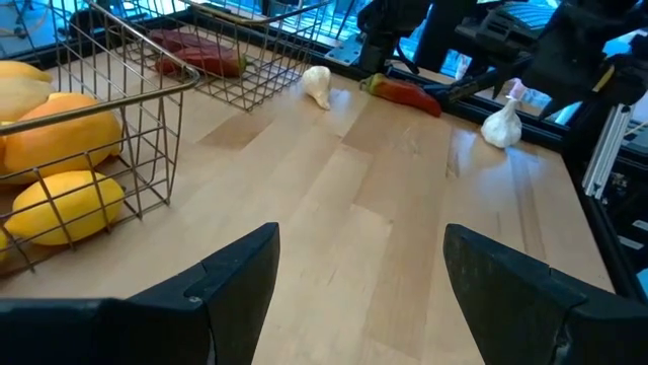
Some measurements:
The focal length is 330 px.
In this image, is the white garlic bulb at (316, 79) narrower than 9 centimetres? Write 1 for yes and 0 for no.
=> 1
